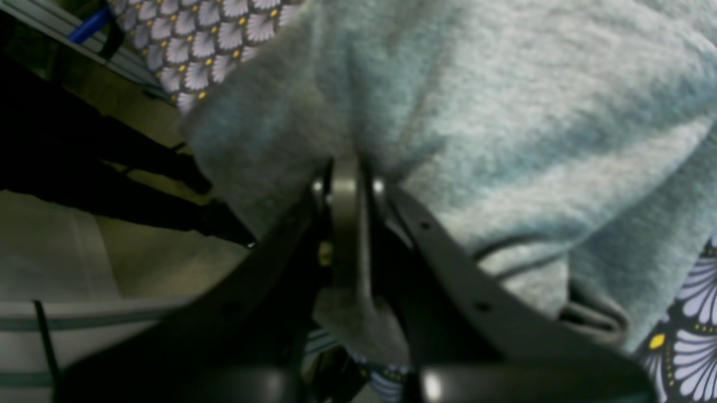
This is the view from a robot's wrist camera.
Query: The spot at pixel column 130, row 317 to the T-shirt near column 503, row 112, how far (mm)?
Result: 223
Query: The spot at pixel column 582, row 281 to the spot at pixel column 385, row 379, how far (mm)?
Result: 86
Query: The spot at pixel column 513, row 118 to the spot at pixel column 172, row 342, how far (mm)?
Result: 114
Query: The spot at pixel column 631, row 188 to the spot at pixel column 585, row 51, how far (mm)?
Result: 48
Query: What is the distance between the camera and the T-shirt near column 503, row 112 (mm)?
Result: 108
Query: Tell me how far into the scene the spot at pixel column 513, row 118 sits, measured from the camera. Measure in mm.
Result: 107
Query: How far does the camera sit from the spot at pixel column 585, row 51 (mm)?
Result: 102
